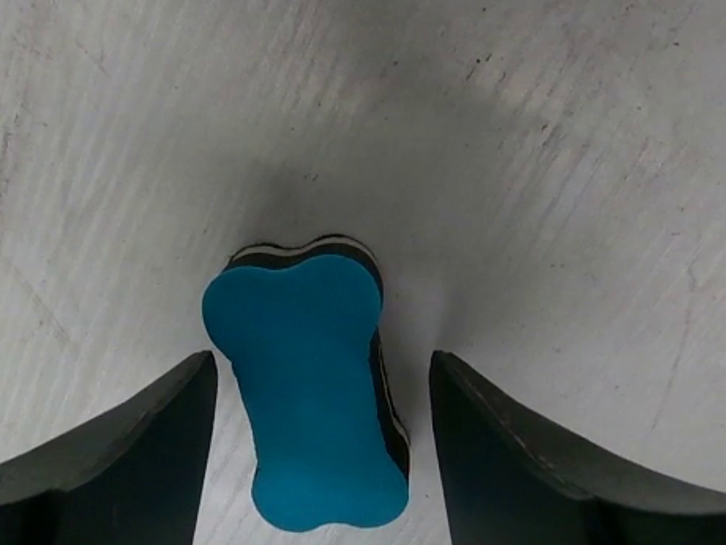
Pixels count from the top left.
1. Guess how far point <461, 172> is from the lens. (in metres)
~0.148 m.
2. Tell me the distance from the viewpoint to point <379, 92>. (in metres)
~0.144 m.
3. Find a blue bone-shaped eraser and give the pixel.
<311, 408>
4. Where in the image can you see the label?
There isn't a label in this view.
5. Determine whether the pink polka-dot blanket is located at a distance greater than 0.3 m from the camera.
There isn't a pink polka-dot blanket in this view.
